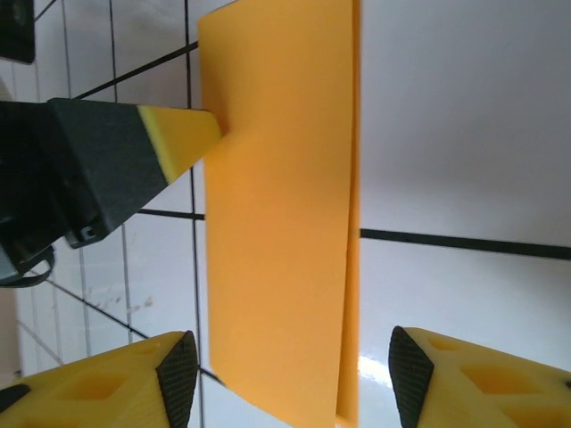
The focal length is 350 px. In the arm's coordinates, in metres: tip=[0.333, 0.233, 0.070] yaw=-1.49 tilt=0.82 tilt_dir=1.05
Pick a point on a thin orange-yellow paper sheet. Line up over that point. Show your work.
Thin orange-yellow paper sheet: pixel (280, 60)
Spot straight below the gripper: (391, 300)
Offset right in the image ≈ -0.050 m
Offset up in the image ≈ 0.105 m
Image right, in the arm's axes = (cos(yaw), sin(yaw)) = (cos(-1.49), sin(-1.49)) = (0.081, -0.997)
Image up, in the arm's axes = (-sin(yaw), cos(yaw)) = (0.997, 0.081)
Move = offset right · image right + offset up · image up = -0.050 · (0.081, -0.997) + 0.105 · (0.997, 0.081) = (0.101, 0.058) m
Goal = tip + move = (0.333, 0.233) + (0.101, 0.058) = (0.434, 0.291) m
Distance to move = √(0.101² + 0.058²) = 0.116 m
Lined up before moving (within 0.02 m)? 0.116 ≥ 0.02, so no
